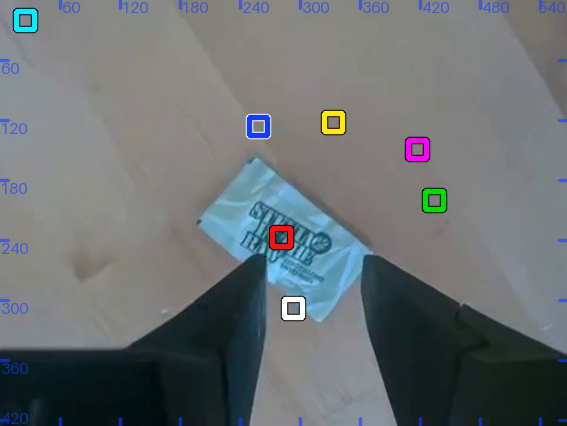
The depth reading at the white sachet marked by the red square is 14 centimeters.
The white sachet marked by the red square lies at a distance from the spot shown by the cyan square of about 13 centimeters.
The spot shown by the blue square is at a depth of 14 centimeters.
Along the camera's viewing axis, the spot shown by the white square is 15 centimeters out.
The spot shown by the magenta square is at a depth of 14 centimeters.
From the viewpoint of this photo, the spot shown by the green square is 14 centimeters away.
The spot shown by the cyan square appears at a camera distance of 14 centimeters.
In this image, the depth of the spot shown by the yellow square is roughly 14 centimeters.
